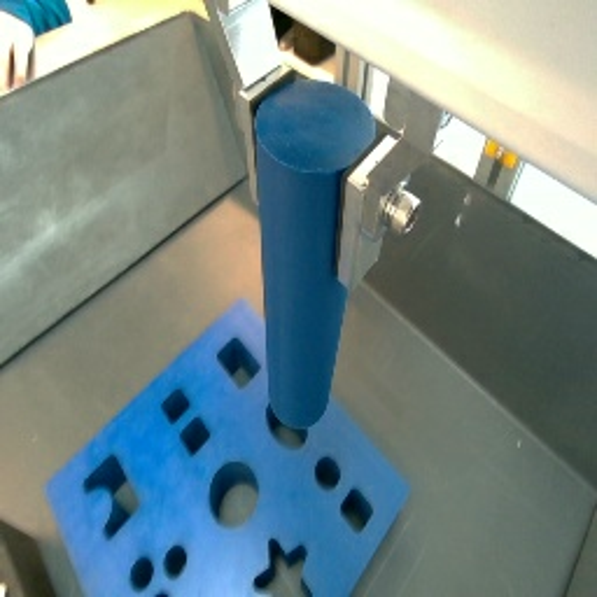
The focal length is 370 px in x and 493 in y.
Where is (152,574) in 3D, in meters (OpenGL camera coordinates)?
(-0.119, -0.177, -0.308)

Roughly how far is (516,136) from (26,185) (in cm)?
53.3

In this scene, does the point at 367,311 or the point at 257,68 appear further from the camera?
the point at 367,311

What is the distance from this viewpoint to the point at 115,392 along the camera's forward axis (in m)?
0.409

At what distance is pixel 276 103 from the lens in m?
0.123

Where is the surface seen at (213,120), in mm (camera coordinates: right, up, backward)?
(-122, 207, -562)

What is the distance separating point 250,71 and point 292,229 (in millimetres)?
44

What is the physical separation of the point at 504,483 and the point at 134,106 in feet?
1.880

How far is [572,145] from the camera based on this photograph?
0.067 meters

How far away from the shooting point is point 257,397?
35.5 cm

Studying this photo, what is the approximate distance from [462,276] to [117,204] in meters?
0.441

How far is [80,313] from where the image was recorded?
1.516 ft

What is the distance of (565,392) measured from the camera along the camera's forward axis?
1.153 feet

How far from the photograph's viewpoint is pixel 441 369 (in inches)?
16.61

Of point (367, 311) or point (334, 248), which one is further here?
point (367, 311)

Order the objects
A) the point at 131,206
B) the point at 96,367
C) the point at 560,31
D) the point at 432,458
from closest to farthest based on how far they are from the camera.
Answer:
1. the point at 560,31
2. the point at 432,458
3. the point at 96,367
4. the point at 131,206

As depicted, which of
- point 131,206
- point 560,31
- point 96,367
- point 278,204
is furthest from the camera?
point 131,206

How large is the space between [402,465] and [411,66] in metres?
0.346

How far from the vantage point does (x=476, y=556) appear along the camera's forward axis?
33.2 cm

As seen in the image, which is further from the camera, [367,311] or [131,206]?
[131,206]

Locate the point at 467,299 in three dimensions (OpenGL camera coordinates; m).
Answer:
(0.192, -0.001, -0.397)

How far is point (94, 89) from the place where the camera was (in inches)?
19.09

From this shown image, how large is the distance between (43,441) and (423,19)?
45.3 cm
